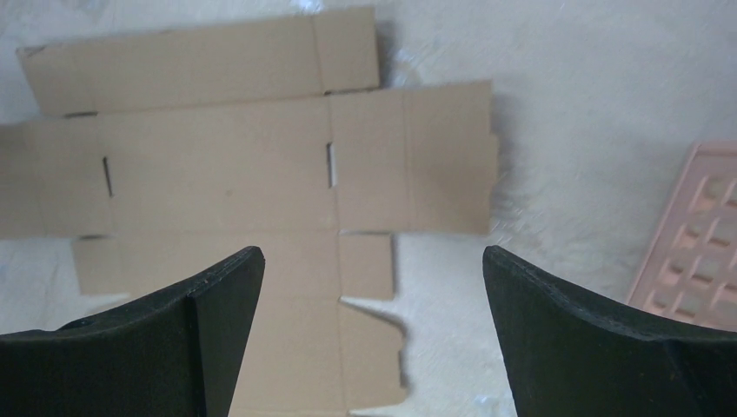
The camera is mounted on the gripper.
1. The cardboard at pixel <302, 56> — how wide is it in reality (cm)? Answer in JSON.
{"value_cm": 5.1}
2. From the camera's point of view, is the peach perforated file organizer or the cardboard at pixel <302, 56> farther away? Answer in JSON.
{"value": "cardboard"}
